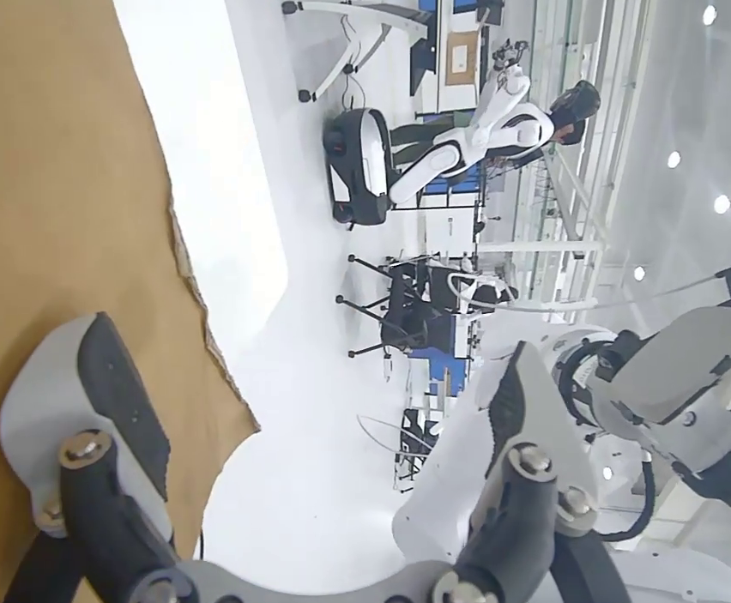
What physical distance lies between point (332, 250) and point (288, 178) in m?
0.734

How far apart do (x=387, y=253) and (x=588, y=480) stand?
4.008 metres

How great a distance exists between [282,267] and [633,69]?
21.244ft

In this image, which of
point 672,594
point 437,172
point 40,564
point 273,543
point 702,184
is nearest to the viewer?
point 40,564

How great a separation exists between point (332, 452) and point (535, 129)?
7.813 feet

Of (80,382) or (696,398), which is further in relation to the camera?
(696,398)

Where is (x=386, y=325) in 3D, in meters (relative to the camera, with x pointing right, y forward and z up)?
(0.169, 3.365, -0.197)

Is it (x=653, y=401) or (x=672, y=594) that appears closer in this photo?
(x=653, y=401)

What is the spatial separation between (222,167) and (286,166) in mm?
1807

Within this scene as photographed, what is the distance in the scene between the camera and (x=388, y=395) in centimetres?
442.3

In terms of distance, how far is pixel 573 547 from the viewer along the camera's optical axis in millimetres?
78

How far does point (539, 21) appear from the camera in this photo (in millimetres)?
5348

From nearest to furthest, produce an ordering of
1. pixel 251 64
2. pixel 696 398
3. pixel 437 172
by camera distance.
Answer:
pixel 696 398
pixel 251 64
pixel 437 172

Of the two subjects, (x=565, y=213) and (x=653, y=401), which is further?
(x=565, y=213)

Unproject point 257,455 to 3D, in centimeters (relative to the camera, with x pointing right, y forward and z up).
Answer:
(-53.4, 196.7, -77.2)

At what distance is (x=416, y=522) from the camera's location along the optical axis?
48.6 centimetres

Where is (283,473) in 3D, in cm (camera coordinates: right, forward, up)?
(-45.9, 223.6, -98.3)

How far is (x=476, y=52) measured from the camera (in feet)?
7.534

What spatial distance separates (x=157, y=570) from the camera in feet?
0.182

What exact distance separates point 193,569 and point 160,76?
1.274 ft

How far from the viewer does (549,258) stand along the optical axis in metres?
6.516

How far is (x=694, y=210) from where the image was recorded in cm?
530.5

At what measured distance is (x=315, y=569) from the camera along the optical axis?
8.707ft
